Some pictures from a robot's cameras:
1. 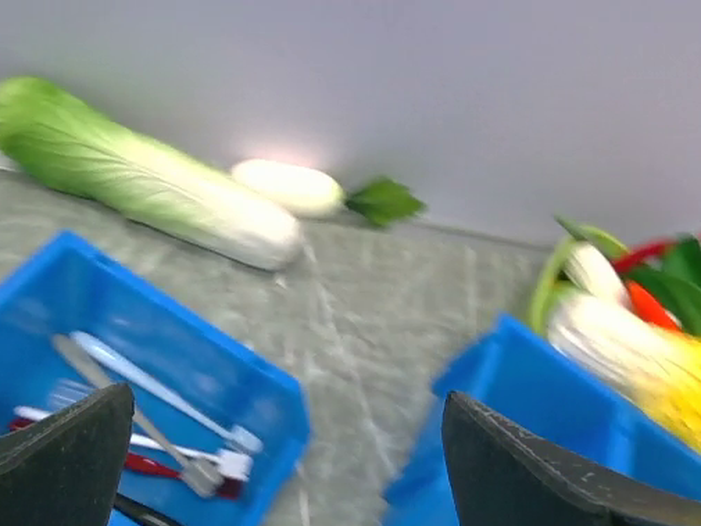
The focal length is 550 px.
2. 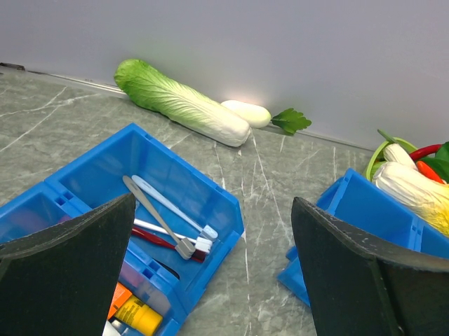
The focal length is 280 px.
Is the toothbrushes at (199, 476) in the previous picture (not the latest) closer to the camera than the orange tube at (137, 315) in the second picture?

Nope

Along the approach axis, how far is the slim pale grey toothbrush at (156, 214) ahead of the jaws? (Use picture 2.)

148 millimetres

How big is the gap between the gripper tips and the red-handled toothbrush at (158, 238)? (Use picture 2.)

314 millimetres

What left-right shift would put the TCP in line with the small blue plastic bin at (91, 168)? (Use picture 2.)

Left: 182 millimetres

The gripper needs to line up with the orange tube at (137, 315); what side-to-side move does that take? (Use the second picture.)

Left: 103 millimetres

